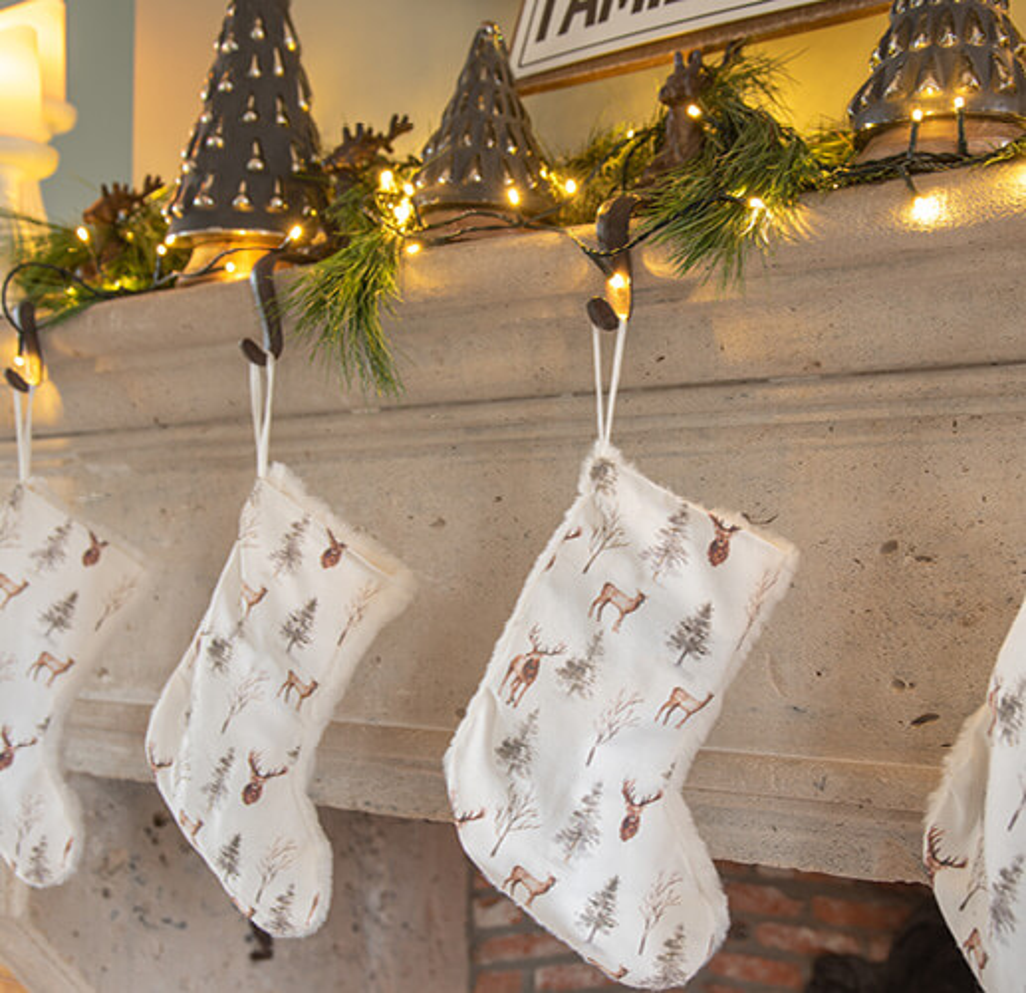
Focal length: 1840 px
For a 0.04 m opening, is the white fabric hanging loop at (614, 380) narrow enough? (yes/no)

Yes

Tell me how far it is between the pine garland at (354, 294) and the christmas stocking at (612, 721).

0.46 m

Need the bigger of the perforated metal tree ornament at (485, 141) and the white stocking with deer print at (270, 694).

The white stocking with deer print

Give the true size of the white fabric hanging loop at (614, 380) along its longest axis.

0.12 m

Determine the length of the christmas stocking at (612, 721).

0.54 m

